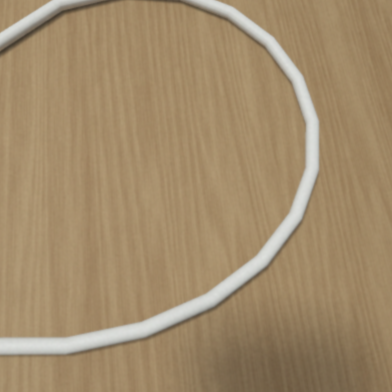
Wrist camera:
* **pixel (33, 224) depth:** 13.4 centimetres
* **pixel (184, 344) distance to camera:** 12.9 centimetres
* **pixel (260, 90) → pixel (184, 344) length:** 10.3 centimetres
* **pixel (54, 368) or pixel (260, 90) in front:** Pixel (54, 368)
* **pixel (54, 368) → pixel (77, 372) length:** 0.7 centimetres
